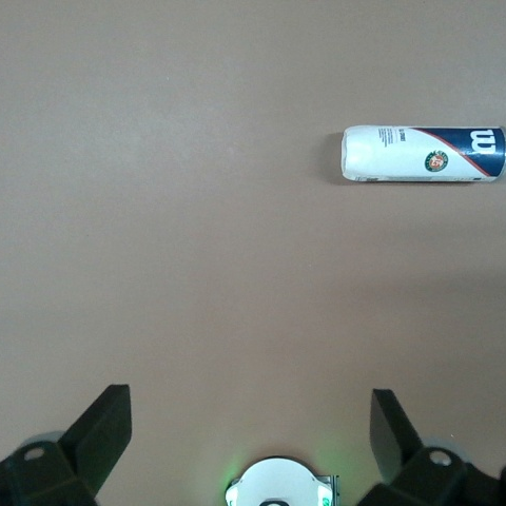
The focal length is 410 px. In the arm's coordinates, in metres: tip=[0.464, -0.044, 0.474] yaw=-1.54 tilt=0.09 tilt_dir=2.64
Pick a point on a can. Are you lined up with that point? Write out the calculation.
Can: at (377, 153)
Spot straight below the gripper: (285, 246)
Gap right in the picture ≈ 0.126 m
Gap up in the picture ≈ 0.132 m
Picture right, in the arm's axes = (cos(yaw), sin(yaw)) = (cos(-1.54), sin(-1.54)) = (0.031, -1.000)
Picture up, in the arm's axes = (-sin(yaw), cos(yaw)) = (1.000, 0.031)
Move = gap right × picture right + gap up × picture up = 0.126 × (0.031, -1.000) + 0.132 × (1.000, 0.031) = (0.136, -0.122) m
Goal = tip + move = (0.464, -0.044) + (0.136, -0.122) = (0.600, -0.166) m
Length of the move = √(0.136² + (-0.122)²) = 0.183 m
Lined up (within 0.02 m)? 0.183 ≥ 0.02, so no
